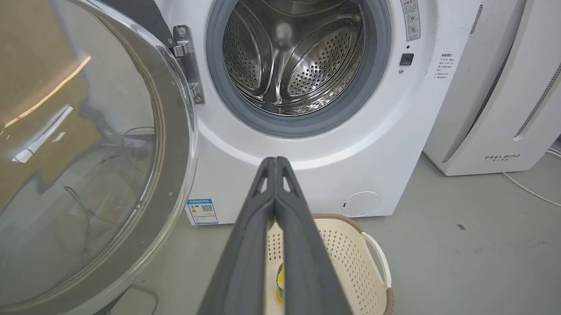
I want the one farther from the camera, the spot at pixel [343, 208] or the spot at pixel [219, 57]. spot at pixel [343, 208]
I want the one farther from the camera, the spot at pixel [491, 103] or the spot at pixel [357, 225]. spot at pixel [491, 103]
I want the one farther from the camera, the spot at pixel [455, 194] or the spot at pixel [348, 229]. spot at pixel [455, 194]
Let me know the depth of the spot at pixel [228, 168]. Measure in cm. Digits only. 52.5
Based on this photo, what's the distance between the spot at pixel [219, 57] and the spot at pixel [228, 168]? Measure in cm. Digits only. 24.5
